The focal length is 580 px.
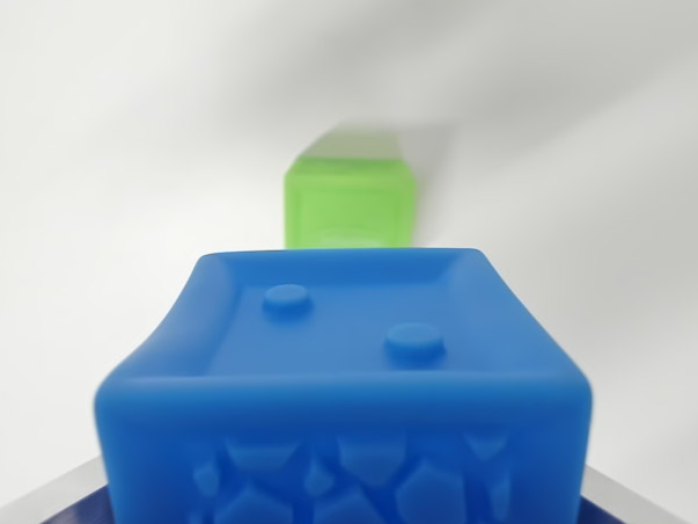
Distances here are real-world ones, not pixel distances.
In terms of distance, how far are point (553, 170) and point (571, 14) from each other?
0.071 meters

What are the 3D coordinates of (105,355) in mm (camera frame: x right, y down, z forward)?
(-135, 52, 327)

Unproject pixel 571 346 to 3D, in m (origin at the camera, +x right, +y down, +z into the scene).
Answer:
(0.120, 0.045, 0.316)

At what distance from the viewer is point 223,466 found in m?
0.070

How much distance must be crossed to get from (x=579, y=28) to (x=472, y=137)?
0.217 feet

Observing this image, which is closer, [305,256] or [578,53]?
[305,256]

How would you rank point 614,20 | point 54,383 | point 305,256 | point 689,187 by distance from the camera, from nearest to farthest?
point 305,256, point 614,20, point 689,187, point 54,383

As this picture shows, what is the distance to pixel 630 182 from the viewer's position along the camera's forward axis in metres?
0.289

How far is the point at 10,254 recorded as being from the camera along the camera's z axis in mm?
310

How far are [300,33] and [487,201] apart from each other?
0.397ft

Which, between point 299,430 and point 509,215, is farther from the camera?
point 509,215

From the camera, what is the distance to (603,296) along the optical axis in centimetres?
30.8

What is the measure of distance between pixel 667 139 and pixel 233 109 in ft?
0.687

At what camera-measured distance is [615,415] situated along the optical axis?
13.00 inches

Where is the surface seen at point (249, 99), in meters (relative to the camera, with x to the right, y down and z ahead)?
(-0.048, -0.078, 0.282)

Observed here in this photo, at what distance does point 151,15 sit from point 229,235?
109 mm

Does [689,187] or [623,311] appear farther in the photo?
[623,311]

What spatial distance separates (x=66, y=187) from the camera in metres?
0.298

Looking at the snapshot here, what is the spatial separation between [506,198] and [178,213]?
6.54 inches

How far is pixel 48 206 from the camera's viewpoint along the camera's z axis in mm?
301

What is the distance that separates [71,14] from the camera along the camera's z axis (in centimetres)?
27.2

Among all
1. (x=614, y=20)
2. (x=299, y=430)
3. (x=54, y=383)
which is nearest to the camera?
(x=299, y=430)

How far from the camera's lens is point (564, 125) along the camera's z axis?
282mm
